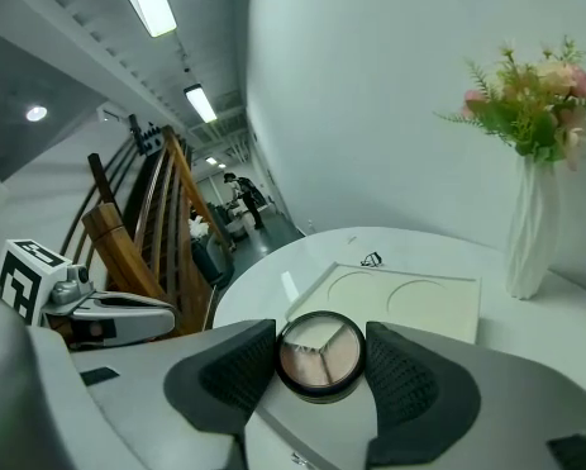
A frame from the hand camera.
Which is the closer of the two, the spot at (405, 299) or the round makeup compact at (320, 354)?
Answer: The round makeup compact.
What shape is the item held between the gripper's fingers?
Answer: It is round, like a flat disc.
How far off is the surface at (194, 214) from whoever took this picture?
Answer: Roughly 2.97 m.
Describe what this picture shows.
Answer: A gripper holds a round makeup compact over a white table with a pale tray and a vase of flowers, while a person stands in the background beyond a wooden railing.
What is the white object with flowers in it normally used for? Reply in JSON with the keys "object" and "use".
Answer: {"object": "vase", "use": "holding and displaying flowers"}
